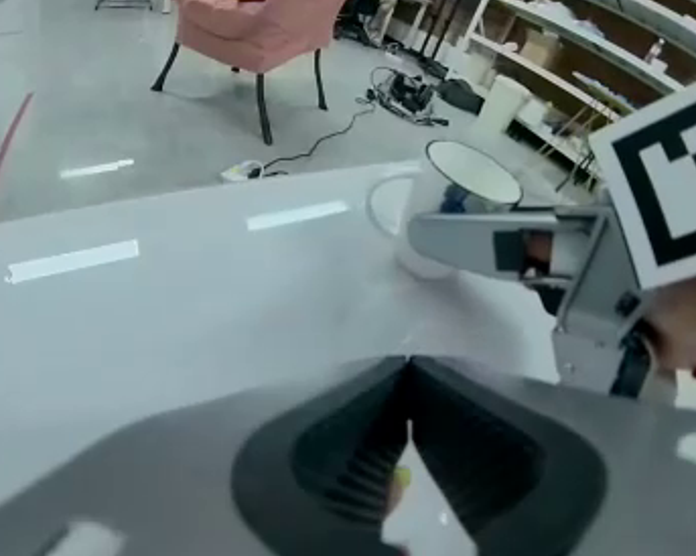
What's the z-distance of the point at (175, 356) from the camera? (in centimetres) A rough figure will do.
16 centimetres
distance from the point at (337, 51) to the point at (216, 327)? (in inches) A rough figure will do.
111 inches
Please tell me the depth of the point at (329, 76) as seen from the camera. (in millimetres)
1695 millimetres
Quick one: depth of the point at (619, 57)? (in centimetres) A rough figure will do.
123 centimetres
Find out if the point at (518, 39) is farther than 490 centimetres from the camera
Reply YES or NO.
NO
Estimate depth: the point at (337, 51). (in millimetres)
2202 millimetres
